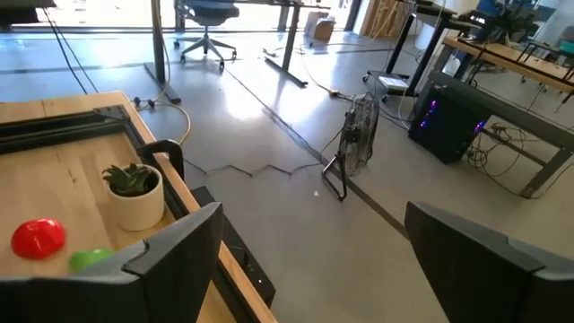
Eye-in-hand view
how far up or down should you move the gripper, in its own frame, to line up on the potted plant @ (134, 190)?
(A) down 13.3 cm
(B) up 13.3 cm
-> A
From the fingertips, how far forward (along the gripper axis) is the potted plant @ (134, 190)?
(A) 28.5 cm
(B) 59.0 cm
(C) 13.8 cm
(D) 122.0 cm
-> A
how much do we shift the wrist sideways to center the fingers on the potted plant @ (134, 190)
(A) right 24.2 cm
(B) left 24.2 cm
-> B
